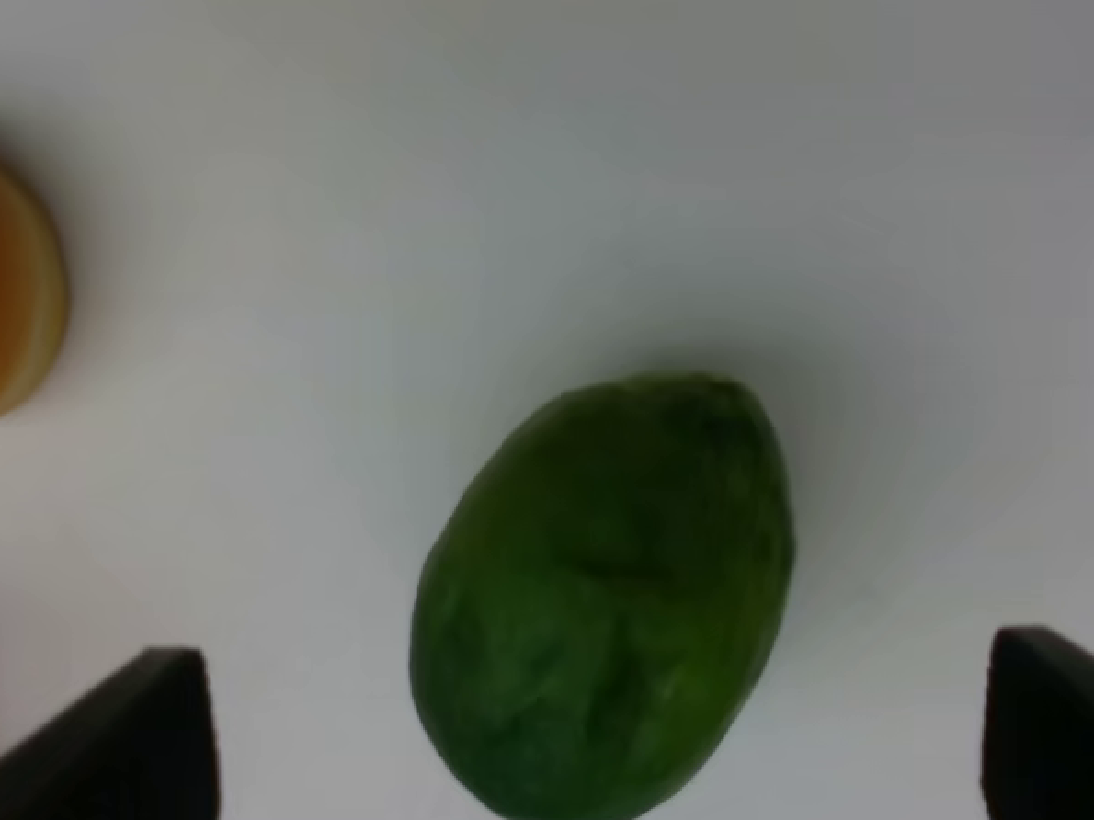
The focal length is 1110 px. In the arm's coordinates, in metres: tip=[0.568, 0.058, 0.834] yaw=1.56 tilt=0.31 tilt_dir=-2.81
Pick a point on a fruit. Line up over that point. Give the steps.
Fruit: pixel (603, 589)
Going straight down, the gripper lands at: (621, 597)
Gap right in the image ≈ -0.003 m
Gap up in the image ≈ 0.002 m
Image right, in the arm's axes = (cos(yaw), sin(yaw)) = (cos(1.56), sin(1.56)) = (0.011, 1.000)
Image up, in the arm's axes = (-sin(yaw), cos(yaw)) = (-1.000, 0.011)
Move = gap right × image right + gap up × image up = -0.003 × (0.011, 1.000) + 0.002 × (-1.000, 0.011) = (-0.002, -0.003) m
New position = tip + move = (0.568, 0.058) + (-0.002, -0.003) = (0.566, 0.055) m
Length of the move = √((-0.002)² + (-0.003)²) = 0.004 m
Lined up already (within 0.02 m)? 0.004 < 0.02, so yes
